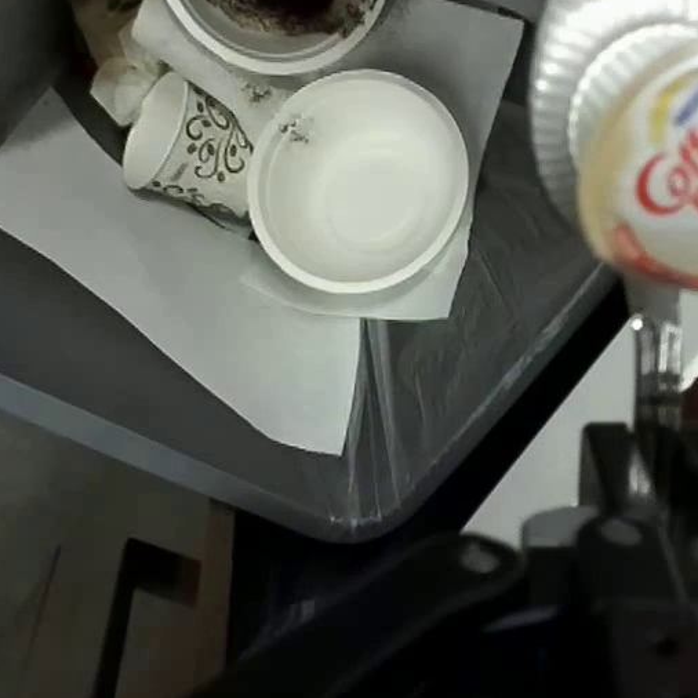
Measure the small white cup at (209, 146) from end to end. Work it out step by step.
Physical span ≈ 8.6 cm
Edges: (134, 125), (250, 158)
Apparent span = √((250 − 134)² + (158 − 125)²) = 121 px
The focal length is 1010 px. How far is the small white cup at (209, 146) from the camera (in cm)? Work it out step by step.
Distance from the camera = focal length × physical span ÷ apparent span = 1010 × 8.6 ÷ 121 = 71.8 cm
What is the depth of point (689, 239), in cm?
12.9
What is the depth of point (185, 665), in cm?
56.6
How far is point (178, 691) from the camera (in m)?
0.558
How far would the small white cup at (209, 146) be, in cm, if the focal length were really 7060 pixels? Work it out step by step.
Distance from the camera = focal length × physical span ÷ apparent span = 7060 × 8.6 ÷ 121 = 501.8 cm
